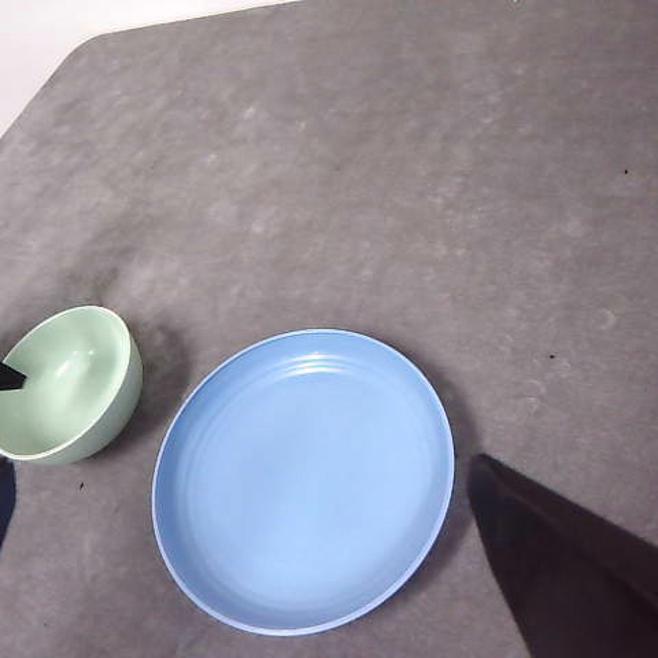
1. If the robot shifts sideways to the camera's right, does it go away from or toward the bowl at x=80, y=362?
away from
2. To get the bowl at x=80, y=362 out of the picture by the longest sideways route, do I slide it left or right?
right
